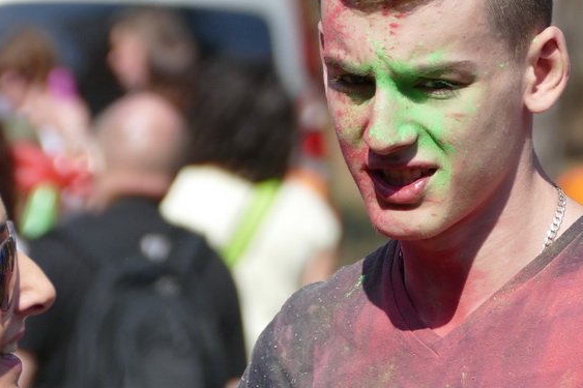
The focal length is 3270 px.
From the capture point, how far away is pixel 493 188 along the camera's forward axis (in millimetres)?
4344

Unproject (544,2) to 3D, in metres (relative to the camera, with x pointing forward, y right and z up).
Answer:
(4.37, 0.34, 0.26)

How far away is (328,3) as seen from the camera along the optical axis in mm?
4363

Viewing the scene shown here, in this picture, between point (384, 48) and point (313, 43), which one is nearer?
point (384, 48)

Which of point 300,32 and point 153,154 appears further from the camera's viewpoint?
point 300,32

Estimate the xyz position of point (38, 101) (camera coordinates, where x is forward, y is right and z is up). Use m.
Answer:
(14.48, -1.12, 0.41)

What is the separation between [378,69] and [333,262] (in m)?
7.26

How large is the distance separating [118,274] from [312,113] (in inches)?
238

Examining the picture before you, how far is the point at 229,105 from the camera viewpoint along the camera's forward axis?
35.9 ft

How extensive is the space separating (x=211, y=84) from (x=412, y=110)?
264 inches

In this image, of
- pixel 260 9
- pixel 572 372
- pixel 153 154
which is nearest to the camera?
pixel 572 372

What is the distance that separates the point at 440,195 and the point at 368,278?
1.36 ft

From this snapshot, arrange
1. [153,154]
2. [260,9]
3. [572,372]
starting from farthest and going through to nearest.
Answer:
[260,9], [153,154], [572,372]

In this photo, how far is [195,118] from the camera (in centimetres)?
1109

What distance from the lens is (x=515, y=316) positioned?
4279mm

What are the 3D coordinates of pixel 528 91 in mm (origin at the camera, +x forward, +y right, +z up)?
(4318, 313, 135)

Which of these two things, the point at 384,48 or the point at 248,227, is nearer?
the point at 384,48

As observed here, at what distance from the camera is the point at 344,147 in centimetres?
441

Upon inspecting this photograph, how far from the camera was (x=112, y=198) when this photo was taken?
976 cm

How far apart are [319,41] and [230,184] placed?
6472mm

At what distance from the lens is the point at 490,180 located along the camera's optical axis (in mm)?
4313

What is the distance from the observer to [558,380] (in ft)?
13.6

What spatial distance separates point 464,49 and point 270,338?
2.27 ft
